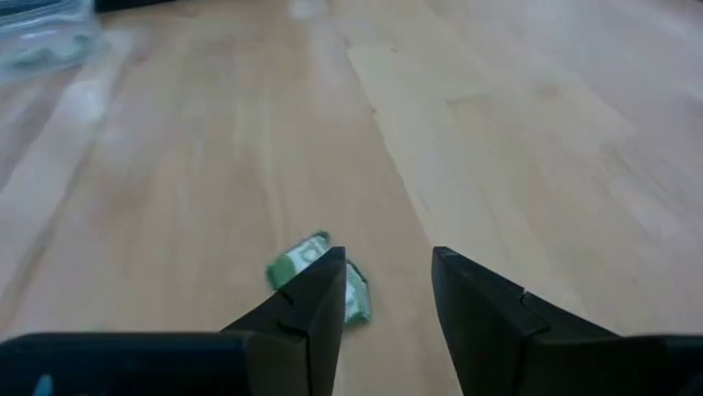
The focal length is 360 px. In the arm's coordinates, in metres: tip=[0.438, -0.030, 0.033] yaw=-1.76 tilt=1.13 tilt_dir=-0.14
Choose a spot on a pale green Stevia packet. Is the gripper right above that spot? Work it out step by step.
Pale green Stevia packet: at (289, 264)
Going straight down, the gripper lands at: (391, 317)
Gap right in the image ~ -0.042 m
Gap up in the image ~ 0.024 m
Image right, in the arm's axes = (cos(yaw), sin(yaw)) = (cos(-1.76), sin(-1.76)) = (-0.188, -0.982)
Image up, in the arm's axes = (-sin(yaw), cos(yaw)) = (0.982, -0.188)
Move = gap right * image right + gap up * image up = -0.042 * (-0.188, -0.982) + 0.024 * (0.982, -0.188) = (0.031, 0.037) m
Target = tip + move = (0.438, -0.030) + (0.031, 0.037) = (0.469, 0.007) m
Length of the move = sqrt(0.031**2 + 0.037**2) = 0.048 m
Lined up (within 0.02 m)? 0.048 >= 0.02, so no
